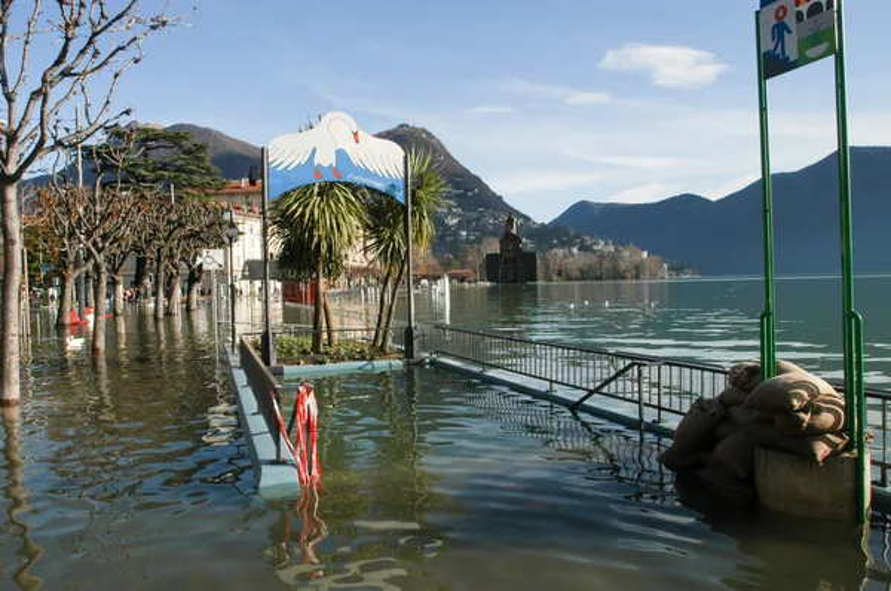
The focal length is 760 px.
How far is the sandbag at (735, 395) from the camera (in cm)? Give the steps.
Edge pixels: (716, 397), (747, 397)
Real size ~ 35.0 cm
Apparent size = 747 - 716 = 31 px
Distance = focal length * real size / apparent size = 760 * 35.0 / 31 = 858.1 cm
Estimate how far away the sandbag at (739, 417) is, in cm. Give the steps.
Edge pixels: (727, 415), (752, 415)
Real size ~ 26.2 cm
Apparent size = 752 - 727 = 25 px
Distance = focal length * real size / apparent size = 760 * 26.2 / 25 = 796.5 cm
